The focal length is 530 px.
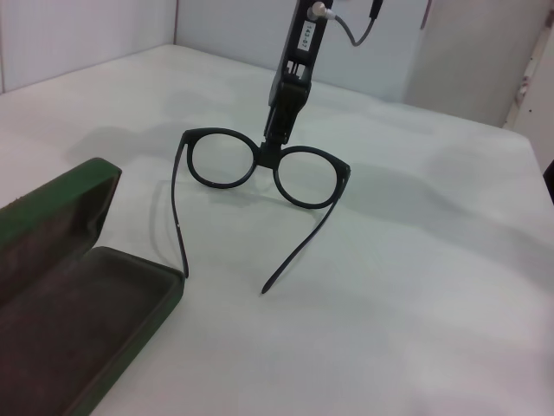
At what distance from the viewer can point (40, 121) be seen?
0.531 metres

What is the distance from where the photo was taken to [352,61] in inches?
32.90

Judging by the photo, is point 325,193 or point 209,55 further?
point 209,55

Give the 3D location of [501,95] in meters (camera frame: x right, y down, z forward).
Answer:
(0.830, -0.413, 1.919)

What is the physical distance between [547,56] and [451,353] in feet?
5.785

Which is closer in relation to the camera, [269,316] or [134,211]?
[269,316]

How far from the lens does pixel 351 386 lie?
294 mm

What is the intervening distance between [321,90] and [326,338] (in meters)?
0.564

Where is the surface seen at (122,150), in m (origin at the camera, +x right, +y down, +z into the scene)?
(-0.143, -0.058, 0.509)

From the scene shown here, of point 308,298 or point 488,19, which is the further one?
point 488,19

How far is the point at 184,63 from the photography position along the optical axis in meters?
0.821

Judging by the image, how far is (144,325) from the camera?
0.957 feet

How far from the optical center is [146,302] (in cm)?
30.5

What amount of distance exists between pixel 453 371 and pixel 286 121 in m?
0.233

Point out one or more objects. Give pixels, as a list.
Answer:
- glasses [305, 178]

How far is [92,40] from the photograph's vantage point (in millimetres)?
692

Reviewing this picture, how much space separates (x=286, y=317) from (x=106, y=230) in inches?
5.92

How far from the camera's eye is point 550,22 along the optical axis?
177.3 centimetres
